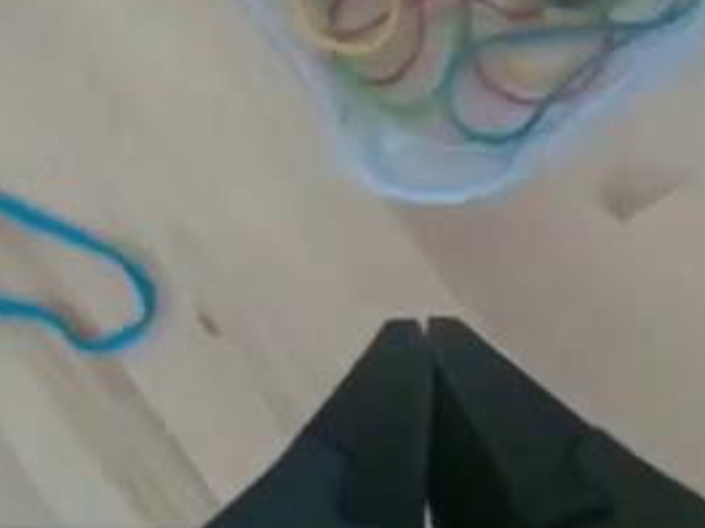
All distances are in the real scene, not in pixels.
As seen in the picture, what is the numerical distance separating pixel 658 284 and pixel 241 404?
0.399ft

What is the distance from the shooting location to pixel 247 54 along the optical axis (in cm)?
24.8

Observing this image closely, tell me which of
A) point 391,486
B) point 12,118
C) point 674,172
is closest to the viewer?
point 391,486

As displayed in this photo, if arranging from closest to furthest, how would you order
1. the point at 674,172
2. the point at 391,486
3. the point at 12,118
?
1. the point at 391,486
2. the point at 674,172
3. the point at 12,118

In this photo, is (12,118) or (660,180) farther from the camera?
(12,118)

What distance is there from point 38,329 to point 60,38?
0.289ft

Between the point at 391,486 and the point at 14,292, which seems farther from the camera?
the point at 14,292

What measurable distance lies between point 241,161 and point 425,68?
0.059 m

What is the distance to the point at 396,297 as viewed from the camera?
24.7 centimetres

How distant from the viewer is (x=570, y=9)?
230mm

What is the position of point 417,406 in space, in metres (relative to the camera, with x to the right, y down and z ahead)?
(0.006, 0.013, 0.082)

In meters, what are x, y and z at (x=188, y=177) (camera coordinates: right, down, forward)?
(-0.048, -0.025, 0.254)

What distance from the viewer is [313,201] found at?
24.8cm

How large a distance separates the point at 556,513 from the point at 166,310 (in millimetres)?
207

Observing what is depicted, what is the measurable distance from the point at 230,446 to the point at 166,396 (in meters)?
0.024

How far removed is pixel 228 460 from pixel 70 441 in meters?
0.050

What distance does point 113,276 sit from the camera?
0.259 meters

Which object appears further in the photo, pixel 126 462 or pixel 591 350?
pixel 126 462

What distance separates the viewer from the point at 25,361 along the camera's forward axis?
266 millimetres

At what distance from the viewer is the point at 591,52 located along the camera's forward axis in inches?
9.11

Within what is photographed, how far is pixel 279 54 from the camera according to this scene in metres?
0.246

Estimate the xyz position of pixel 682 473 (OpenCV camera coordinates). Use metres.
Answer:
(0.089, 0.056, 0.238)

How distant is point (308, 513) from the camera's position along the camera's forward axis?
0.062 metres
